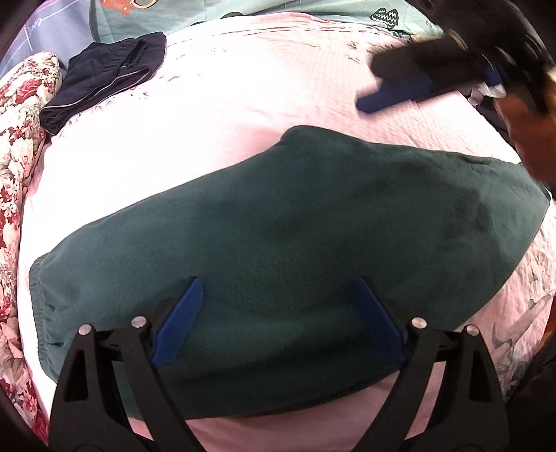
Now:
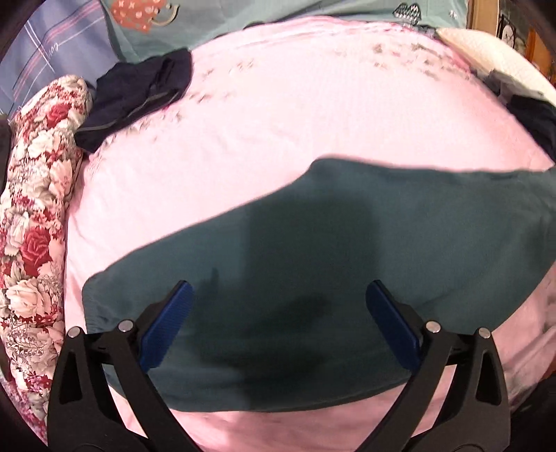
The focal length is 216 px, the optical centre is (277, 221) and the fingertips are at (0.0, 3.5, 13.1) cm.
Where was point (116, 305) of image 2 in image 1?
[64, 289]
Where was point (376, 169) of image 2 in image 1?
[351, 142]
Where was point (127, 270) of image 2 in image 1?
[76, 246]
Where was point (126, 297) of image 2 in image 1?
[74, 278]
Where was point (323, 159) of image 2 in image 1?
[297, 127]
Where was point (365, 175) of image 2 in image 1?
[340, 145]
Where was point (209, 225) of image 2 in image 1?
[174, 193]
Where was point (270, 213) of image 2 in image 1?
[241, 184]
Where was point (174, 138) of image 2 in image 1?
[141, 113]
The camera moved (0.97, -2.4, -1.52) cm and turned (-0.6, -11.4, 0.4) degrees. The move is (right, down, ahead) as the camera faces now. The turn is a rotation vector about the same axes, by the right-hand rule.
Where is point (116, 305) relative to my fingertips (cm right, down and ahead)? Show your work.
Same point in image 1: (64, 289)
Lens distortion: too large to triangulate
Depth by eye: about 13.2 cm
Right of the camera: about -13.5 cm
Down from the camera: about 7.0 cm
Offset = (right, down, depth) - fingertips = (-13.5, 7.0, 13.2) - (0.0, 3.5, 13.1) = (-13.5, 3.5, 0.1) cm
Is that point where the fingertips would close? no
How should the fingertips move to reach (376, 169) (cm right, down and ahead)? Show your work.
Same point in image 1: (351, 142)
Lens distortion: large, but it mostly cancels out here
Without the rotation = (351, 142) rotated by (0.6, 11.4, -0.4) degrees = (403, 131)
Disparity in y = 131 - 169 = -38 px
Pixels from centre = 131 - 221 = -90 px
Depth = (focal length * move down - pixels from centre * move ahead) / disparity = (216 * (-2.4) - (-90) * (-1.52)) / (-38) = (-518.4 - 136.8) / (-38) = -655.2 / (-38) = 17.2 cm
Right of the camera: about 8.7 cm
Down from the camera: about -4.6 cm
Offset = (right, down, depth) - fingertips = (8.7, -4.6, 17.2) - (0.0, 3.5, 13.1) = (8.7, -8.1, 4.1) cm
Is that point where the fingertips would close? no
